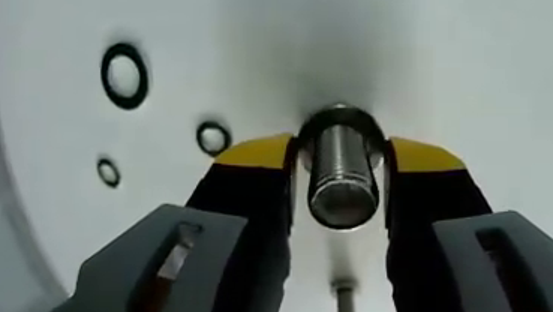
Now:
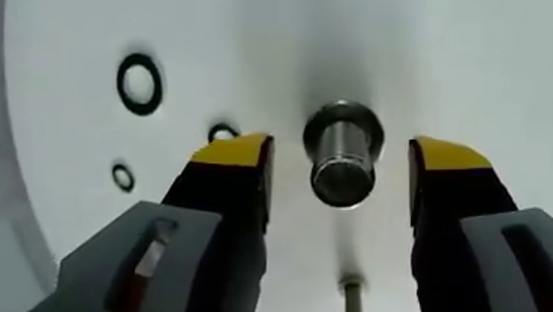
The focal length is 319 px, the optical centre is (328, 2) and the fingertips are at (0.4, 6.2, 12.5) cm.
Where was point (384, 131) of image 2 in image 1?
[383, 136]
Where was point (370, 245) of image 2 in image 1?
[364, 250]
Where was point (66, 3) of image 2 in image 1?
out of view
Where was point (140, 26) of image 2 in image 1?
[126, 13]
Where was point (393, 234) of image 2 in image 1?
[379, 238]
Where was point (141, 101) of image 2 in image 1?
[125, 94]
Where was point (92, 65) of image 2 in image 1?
[78, 55]
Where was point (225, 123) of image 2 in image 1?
[214, 121]
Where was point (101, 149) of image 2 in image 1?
[86, 142]
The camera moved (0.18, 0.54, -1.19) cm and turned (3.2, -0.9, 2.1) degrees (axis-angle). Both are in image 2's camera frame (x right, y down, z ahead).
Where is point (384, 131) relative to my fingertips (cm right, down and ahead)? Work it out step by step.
In image 1: (383, 136)
Lens distortion: small
Without the rotation = (383, 136) rotated by (-3.2, 0.9, -2.1) degrees = (395, 156)
Parallax in y = 156 - 131 = 25 px
Pixels from centre = 156 - 2 = 154 px
Depth = (focal length × move down - pixels from centre × move ahead) / parallax = (319 × 0.54 - 154 × (-1.19)) / 25 = (172.26 - (-183.26)) / 25 = 355.52 / 25 = 14.2 cm
Right of the camera ≈ 2.7 cm
Down from the camera ≈ 6.1 cm
From the fingertips = (right, down, depth) - fingertips = (2.7, 6.1, 14.2) - (0.4, 6.2, 12.5) = (2.3, -0.1, 1.7) cm
Between the fingers? no
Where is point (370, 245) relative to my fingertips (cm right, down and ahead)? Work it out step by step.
In image 1: (364, 250)
Lens distortion: too large to triangulate
Depth by eye ≈ 13.3 cm
Right of the camera ≈ 2.3 cm
Down from the camera ≈ 12.9 cm
From the fingertips = (right, down, depth) - fingertips = (2.3, 12.9, 13.3) - (0.4, 6.2, 12.5) = (1.9, 6.7, 0.8) cm
Between the fingers? no
